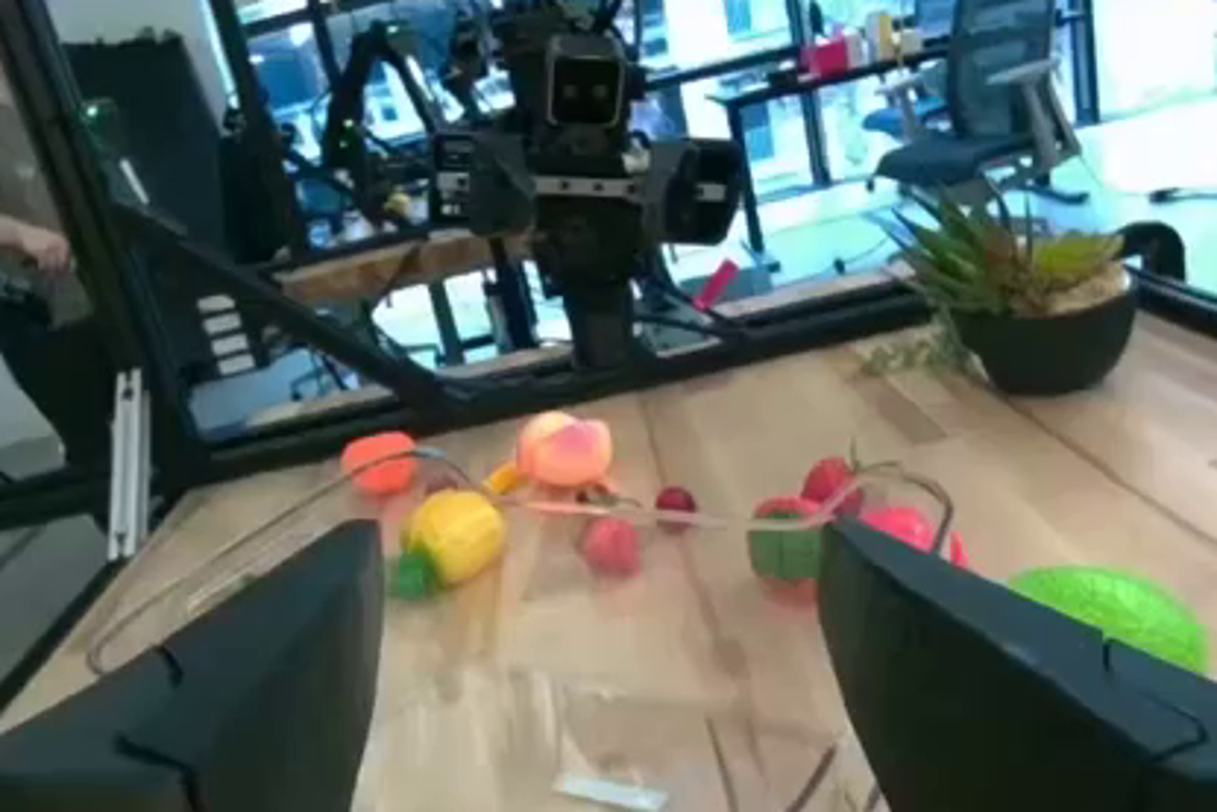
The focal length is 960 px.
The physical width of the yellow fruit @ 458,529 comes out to 1.9 in.
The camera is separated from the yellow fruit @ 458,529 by 20.0 in.
